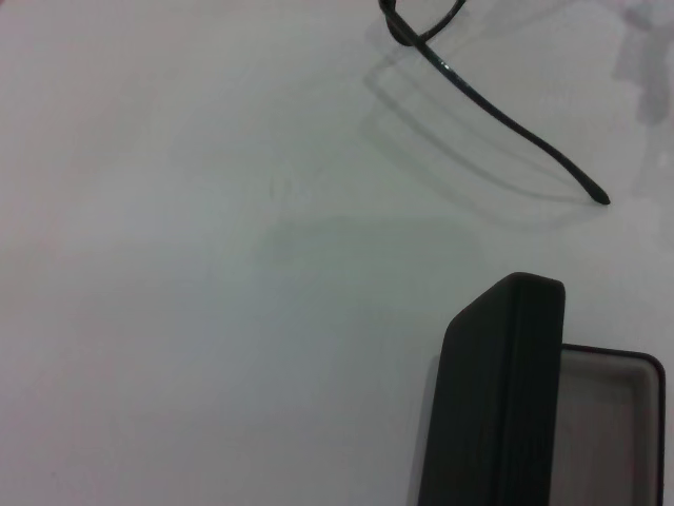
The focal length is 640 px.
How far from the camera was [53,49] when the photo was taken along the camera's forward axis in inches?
17.04

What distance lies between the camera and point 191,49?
404 mm

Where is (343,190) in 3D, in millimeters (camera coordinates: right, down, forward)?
(7, -34, 328)

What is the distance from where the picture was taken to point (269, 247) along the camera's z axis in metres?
0.323

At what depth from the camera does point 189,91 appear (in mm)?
387

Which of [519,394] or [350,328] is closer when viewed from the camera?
[519,394]

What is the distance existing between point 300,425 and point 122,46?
0.280 meters

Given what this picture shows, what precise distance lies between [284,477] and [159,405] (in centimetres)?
7.0

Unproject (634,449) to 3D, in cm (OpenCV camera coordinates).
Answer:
(11.3, 7.2, 24.1)

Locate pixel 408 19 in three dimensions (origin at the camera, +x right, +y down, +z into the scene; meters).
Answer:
(0.045, -0.137, 0.372)

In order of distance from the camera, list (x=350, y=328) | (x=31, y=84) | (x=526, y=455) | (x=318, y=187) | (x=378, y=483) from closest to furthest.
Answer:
(x=526, y=455), (x=378, y=483), (x=350, y=328), (x=318, y=187), (x=31, y=84)

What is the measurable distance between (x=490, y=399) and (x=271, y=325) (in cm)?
13.3

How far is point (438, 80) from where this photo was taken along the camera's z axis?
347 millimetres

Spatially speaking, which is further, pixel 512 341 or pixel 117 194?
pixel 117 194

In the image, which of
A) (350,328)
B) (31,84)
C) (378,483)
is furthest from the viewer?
(31,84)

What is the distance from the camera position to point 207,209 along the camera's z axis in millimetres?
343

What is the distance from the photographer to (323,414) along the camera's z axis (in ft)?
0.906

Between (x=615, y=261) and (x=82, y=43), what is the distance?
13.93 inches

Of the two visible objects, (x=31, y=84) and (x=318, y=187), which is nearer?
(x=318, y=187)

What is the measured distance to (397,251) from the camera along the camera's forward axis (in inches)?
11.97

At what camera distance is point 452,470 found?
0.215 m

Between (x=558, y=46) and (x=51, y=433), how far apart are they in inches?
12.48
